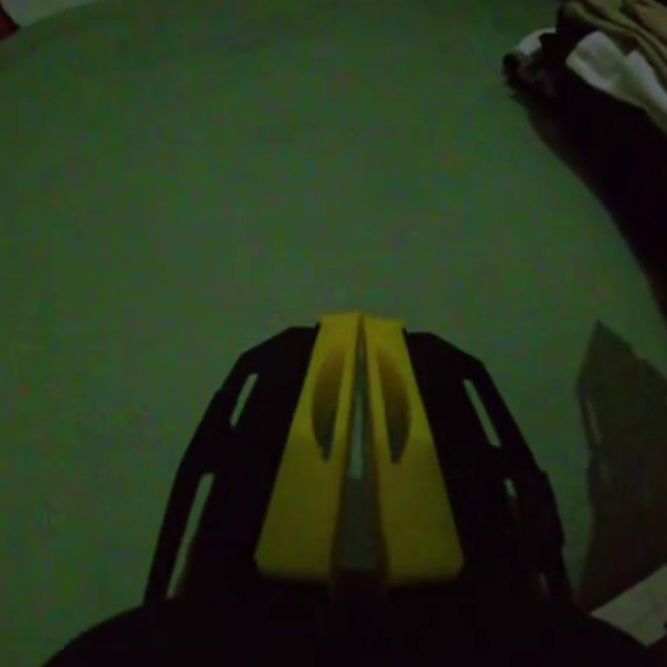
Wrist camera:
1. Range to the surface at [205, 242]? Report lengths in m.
0.352
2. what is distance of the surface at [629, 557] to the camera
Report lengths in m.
0.206
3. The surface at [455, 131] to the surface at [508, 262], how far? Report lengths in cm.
20.3
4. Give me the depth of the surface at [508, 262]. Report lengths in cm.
32.7
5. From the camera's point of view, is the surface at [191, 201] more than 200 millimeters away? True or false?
true
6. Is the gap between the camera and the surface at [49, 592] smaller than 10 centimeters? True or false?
false
